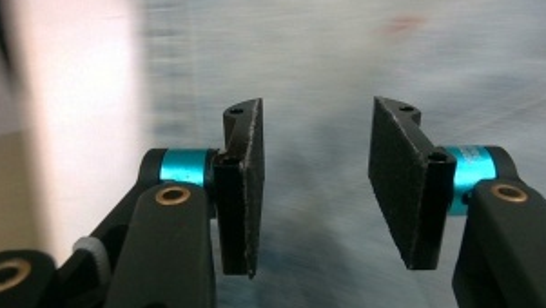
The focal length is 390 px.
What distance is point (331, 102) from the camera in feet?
0.54

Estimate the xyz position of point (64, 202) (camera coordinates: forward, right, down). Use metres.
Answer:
(0.155, -0.081, 0.019)

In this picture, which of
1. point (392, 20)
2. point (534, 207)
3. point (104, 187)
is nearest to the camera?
point (534, 207)

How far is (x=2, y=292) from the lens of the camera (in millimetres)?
57

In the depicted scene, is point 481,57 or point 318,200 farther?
point 481,57

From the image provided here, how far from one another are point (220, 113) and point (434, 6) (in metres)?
0.12

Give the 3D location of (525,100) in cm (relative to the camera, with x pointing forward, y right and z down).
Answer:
(15.2, 10.0, -2.1)

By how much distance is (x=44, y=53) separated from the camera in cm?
20.3

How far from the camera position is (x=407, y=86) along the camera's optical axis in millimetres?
163

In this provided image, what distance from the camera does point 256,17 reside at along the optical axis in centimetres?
19.7

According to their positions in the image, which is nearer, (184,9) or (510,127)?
(510,127)

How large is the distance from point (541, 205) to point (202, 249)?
2.36 inches

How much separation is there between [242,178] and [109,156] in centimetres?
10.2

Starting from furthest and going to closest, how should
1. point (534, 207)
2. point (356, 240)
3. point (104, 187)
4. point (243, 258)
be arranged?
point (104, 187) > point (356, 240) > point (243, 258) > point (534, 207)

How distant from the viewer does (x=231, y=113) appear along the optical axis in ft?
0.36

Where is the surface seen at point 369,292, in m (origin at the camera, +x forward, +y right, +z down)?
(0.125, 0.031, 0.044)

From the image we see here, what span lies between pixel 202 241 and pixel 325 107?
108mm

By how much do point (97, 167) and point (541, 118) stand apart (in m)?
0.18

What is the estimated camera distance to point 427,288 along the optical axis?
123mm

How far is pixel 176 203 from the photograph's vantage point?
75 millimetres

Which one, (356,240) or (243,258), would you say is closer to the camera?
(243,258)

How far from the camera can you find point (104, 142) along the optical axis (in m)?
0.17

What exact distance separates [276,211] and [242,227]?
0.189 feet
